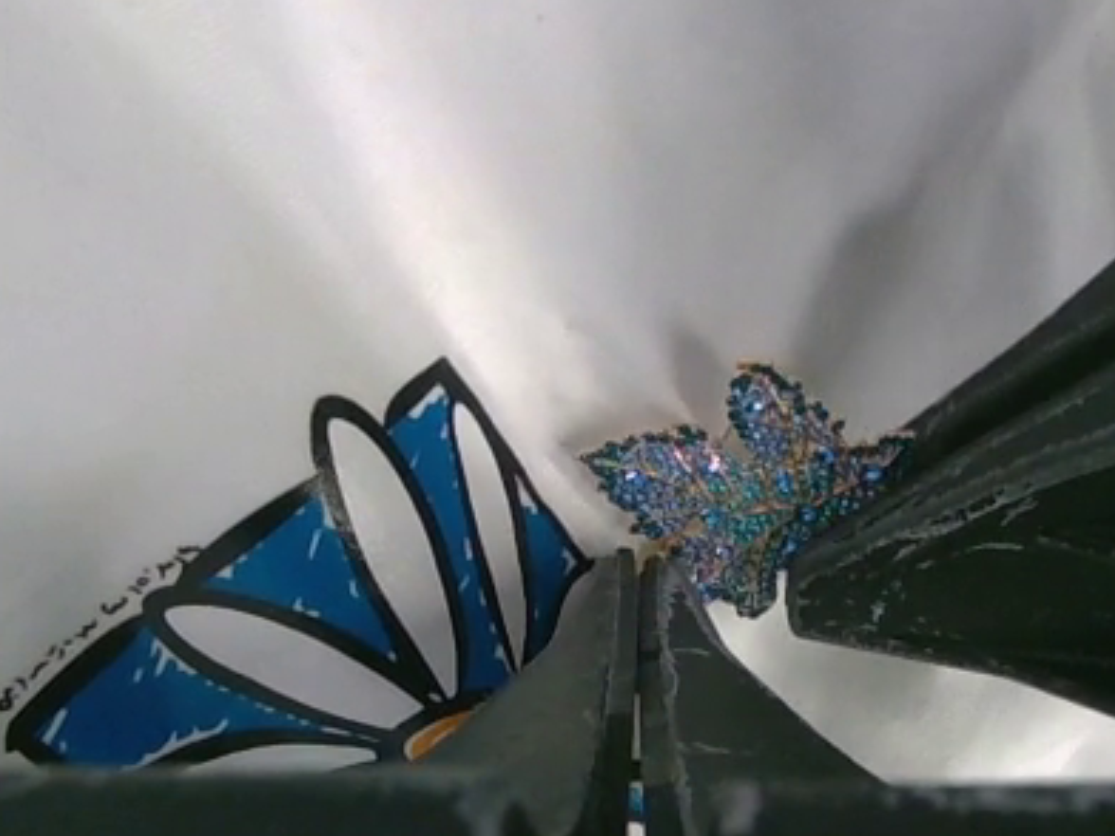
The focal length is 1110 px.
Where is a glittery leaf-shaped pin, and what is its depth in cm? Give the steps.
Position in the image: (732, 504)
Edge pixels: (665, 544), (804, 394)
Size in the image = sqrt((804 - 665)^2 + (544 - 394)^2) = 205 px
Real size: about 2.6 cm
Depth = focal length * real size / size in the image = 1110 * 2.6 / 205 = 14.1 cm
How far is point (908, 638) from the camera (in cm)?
13.9
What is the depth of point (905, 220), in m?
0.16
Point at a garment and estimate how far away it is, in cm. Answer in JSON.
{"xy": [194, 103], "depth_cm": 11.5}
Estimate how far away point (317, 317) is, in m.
0.12
